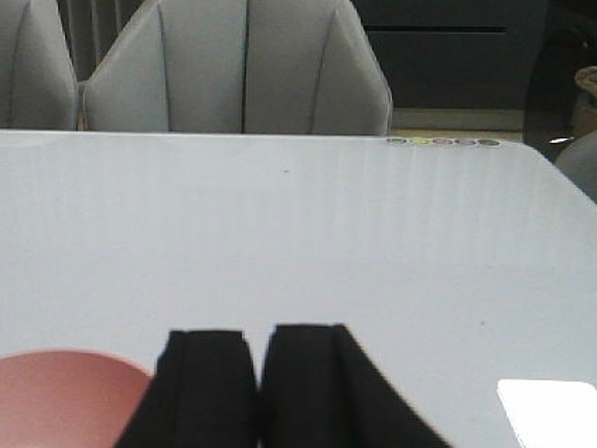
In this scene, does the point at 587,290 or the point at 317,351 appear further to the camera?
the point at 587,290

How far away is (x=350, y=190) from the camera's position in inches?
28.46

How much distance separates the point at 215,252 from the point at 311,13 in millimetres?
652

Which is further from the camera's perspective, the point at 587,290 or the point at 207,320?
the point at 587,290

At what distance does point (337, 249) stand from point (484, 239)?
0.440 ft

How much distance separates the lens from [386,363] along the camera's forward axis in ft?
1.496

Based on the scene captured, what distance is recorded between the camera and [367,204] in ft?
2.278

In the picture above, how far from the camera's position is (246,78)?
1.159m

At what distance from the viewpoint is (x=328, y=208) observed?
680mm

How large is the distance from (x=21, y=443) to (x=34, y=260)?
9.31 inches

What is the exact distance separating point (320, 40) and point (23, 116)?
0.494m

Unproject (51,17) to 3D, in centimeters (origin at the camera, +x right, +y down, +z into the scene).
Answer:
(-40.1, -33.6, 109.5)

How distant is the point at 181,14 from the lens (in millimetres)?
1124

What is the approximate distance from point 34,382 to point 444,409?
232 millimetres

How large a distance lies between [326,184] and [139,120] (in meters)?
0.477

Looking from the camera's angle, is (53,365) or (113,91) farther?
(113,91)

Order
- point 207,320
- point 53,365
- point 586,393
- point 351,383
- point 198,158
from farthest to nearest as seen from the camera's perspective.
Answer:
point 198,158 → point 207,320 → point 586,393 → point 53,365 → point 351,383

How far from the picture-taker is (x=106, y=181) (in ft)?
2.364

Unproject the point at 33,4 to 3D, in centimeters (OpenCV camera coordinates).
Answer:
(-43.3, -35.8, 109.8)

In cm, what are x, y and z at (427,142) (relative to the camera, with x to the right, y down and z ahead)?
(15.9, -10.2, 87.5)

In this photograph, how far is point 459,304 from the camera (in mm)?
531

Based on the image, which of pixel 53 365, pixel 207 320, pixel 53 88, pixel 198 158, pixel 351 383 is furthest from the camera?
pixel 53 88

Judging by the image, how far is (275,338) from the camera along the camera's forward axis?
4.49 inches
